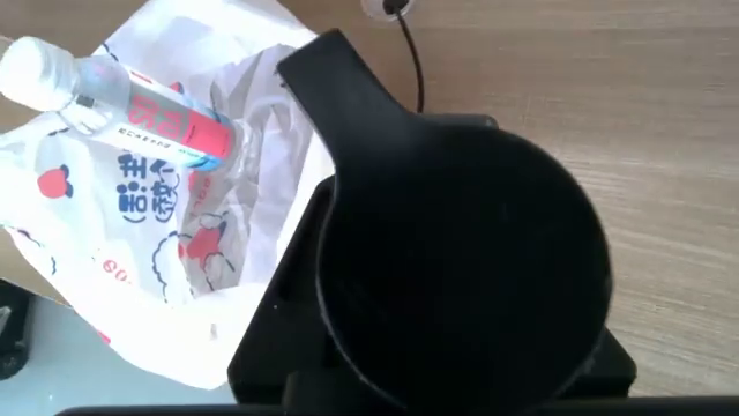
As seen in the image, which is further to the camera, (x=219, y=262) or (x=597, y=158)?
(x=219, y=262)

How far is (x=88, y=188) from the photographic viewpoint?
1.114 feet

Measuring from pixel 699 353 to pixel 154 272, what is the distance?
44.1cm

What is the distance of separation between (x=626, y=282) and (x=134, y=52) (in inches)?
16.77

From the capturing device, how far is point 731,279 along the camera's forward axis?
0.787 feet

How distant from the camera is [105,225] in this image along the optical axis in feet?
1.129

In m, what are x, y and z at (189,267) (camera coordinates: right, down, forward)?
(-0.190, 0.064, 0.400)

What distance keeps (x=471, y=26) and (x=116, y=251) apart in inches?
14.96

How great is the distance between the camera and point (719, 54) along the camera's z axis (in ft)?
0.851

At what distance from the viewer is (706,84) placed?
26.0 cm

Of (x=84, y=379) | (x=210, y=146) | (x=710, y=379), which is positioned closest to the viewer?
(x=710, y=379)

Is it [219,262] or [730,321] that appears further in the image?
[219,262]

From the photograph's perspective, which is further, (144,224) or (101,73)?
(144,224)

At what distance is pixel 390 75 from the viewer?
0.339 m

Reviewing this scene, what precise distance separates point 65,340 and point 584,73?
1996 mm

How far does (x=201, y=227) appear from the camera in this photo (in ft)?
1.328

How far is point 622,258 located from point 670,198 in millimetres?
52

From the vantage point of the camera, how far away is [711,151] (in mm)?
253

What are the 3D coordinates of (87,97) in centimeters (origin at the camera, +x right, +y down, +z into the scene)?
(-17.8, -7.0, 23.7)

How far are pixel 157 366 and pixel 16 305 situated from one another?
1.853m

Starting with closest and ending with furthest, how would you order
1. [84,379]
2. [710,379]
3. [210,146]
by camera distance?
1. [710,379]
2. [210,146]
3. [84,379]

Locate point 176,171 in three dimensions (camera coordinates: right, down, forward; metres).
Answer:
(-0.198, -0.037, 0.386)

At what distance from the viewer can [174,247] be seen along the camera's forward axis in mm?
381
